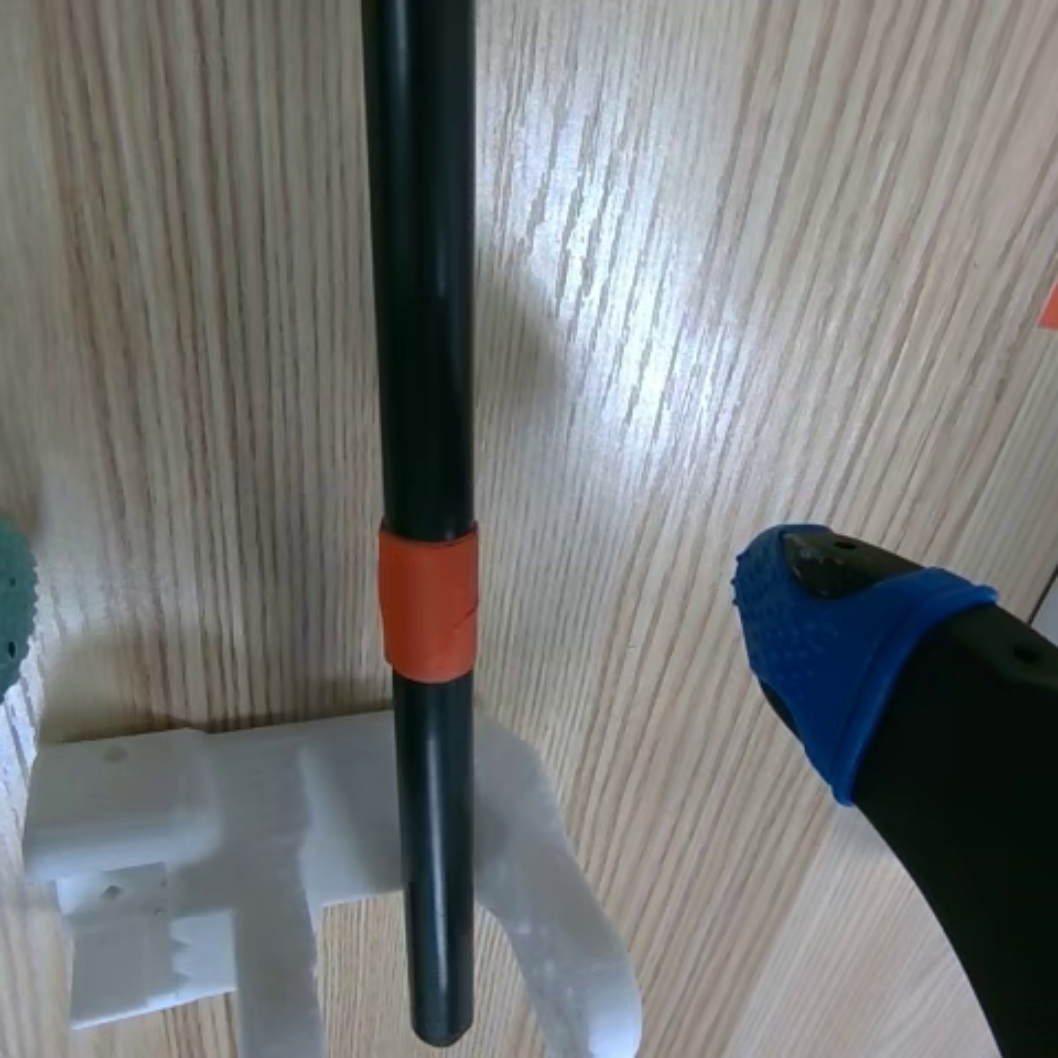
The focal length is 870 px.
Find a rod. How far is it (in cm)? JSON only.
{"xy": [417, 285], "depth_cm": 8.4}
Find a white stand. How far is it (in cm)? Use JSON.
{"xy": [162, 851], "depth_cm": 12.5}
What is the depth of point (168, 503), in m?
0.124
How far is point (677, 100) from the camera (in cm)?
11.6
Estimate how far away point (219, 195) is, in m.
0.105
